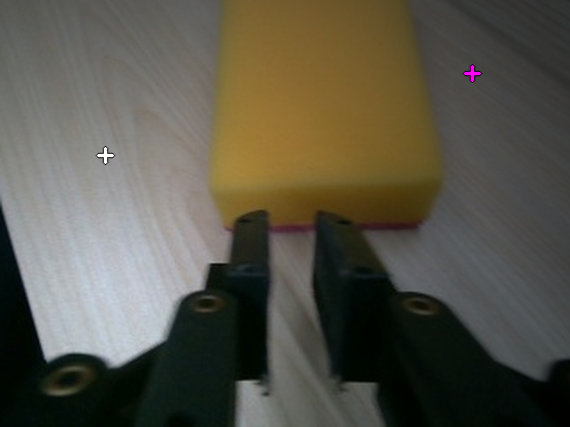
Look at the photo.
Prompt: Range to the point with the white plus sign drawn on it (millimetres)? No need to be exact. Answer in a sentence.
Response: The camera sees the point with the white plus sign drawn on it at a depth of 160 millimeters.

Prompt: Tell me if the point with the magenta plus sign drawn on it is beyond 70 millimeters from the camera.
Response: Yep

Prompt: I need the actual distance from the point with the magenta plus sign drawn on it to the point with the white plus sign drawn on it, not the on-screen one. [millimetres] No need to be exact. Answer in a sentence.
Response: Taking depth into account, the point with the magenta plus sign drawn on it and the point with the white plus sign drawn on it are 156 millimeters apart.

